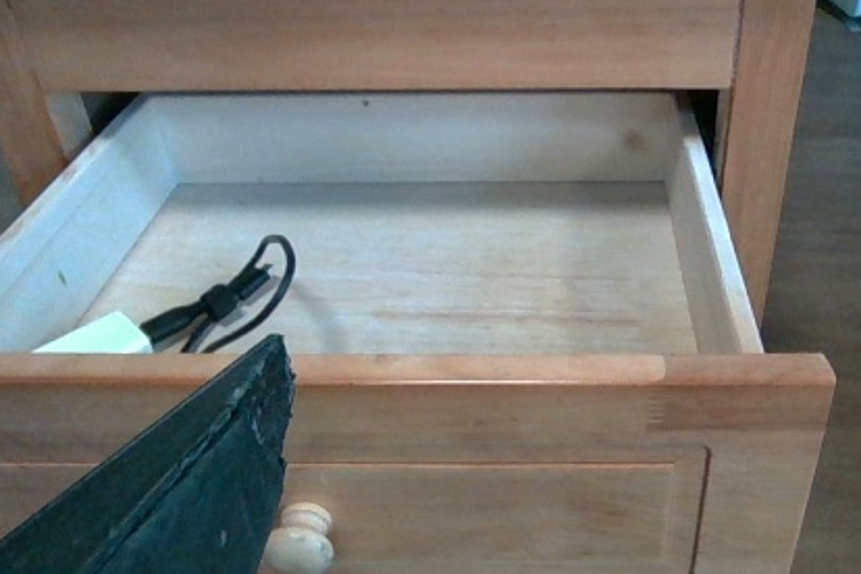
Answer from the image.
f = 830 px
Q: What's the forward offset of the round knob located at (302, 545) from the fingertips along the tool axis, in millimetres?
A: 106
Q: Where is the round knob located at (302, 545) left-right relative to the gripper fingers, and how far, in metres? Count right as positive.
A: -0.094
